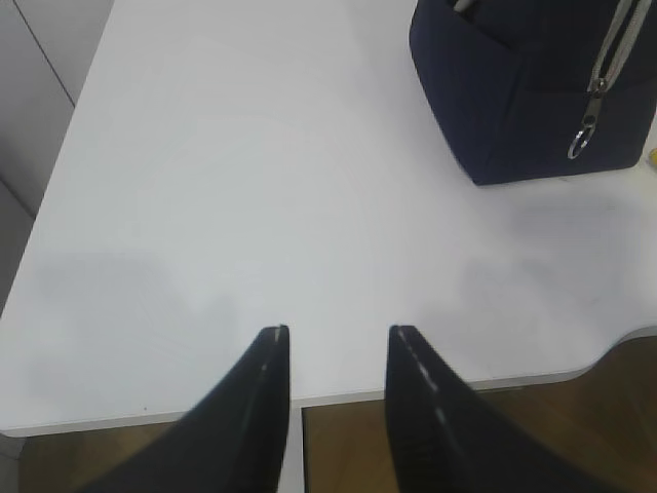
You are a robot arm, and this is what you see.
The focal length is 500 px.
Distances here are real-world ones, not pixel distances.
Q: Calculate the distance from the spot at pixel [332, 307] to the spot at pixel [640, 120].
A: Approx. 269 mm.
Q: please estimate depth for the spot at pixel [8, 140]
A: Approx. 796 mm.
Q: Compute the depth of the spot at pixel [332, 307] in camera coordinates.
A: Approx. 371 mm.
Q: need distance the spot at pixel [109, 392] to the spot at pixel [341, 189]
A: Approx. 236 mm.
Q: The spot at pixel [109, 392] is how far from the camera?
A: Approx. 343 mm.
